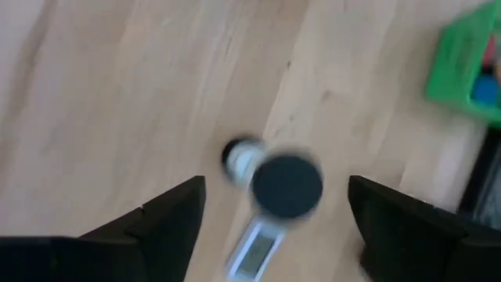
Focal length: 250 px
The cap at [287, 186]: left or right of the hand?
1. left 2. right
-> 2
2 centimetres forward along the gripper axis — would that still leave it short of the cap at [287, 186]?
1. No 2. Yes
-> 2
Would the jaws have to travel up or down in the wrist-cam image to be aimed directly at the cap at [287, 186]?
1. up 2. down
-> 2
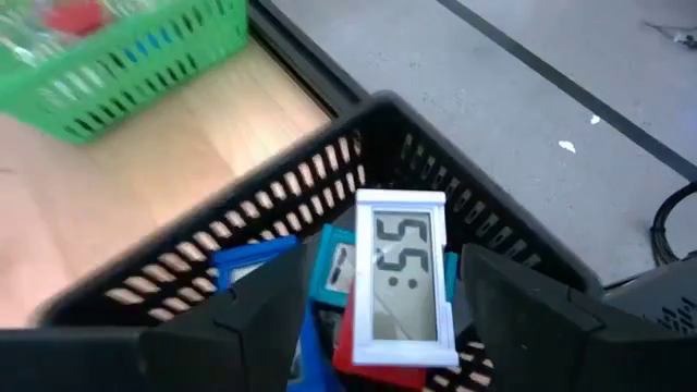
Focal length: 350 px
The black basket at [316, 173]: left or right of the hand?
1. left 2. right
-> 1
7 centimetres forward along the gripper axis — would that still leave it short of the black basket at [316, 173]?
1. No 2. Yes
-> 1
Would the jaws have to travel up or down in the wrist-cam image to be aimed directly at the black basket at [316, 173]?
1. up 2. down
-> 1
